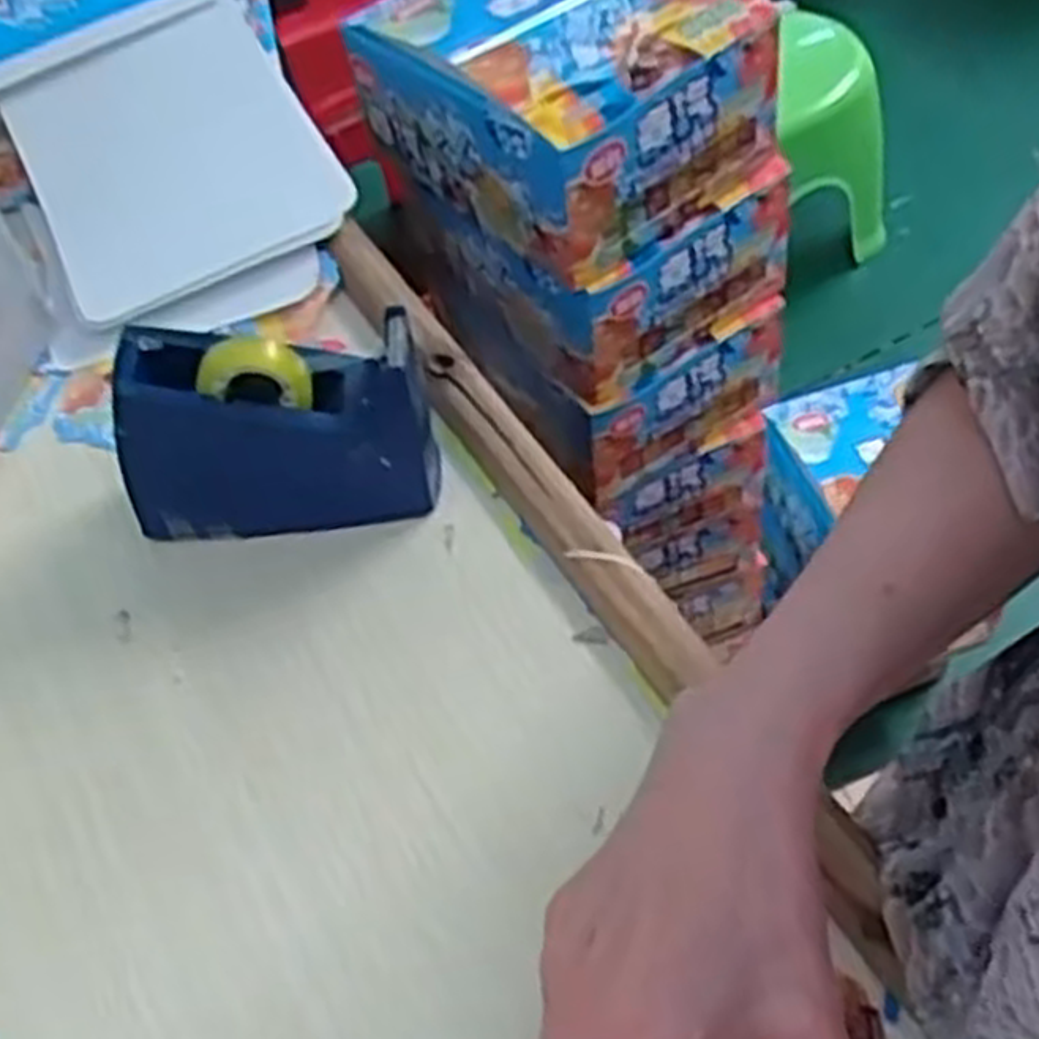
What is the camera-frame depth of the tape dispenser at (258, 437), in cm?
53.6
